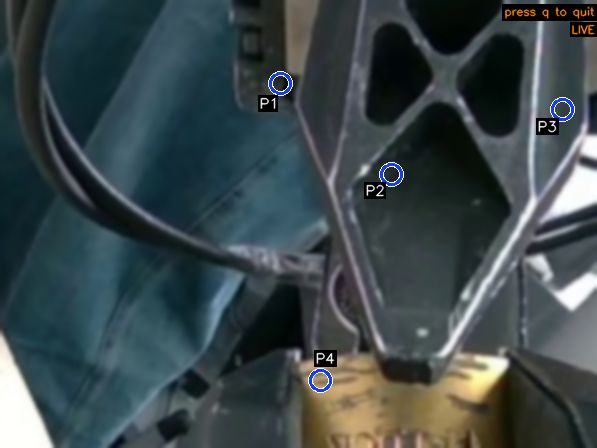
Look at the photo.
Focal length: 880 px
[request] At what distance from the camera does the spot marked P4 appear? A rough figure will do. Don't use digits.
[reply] nine centimetres
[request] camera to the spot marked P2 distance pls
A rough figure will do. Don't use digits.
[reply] nine centimetres
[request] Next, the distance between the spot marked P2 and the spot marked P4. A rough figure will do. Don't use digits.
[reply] two centimetres
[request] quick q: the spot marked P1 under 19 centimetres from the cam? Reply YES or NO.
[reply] YES
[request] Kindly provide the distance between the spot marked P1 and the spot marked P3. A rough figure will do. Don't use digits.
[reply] six centimetres
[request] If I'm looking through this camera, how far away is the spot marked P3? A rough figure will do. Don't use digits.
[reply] nine centimetres
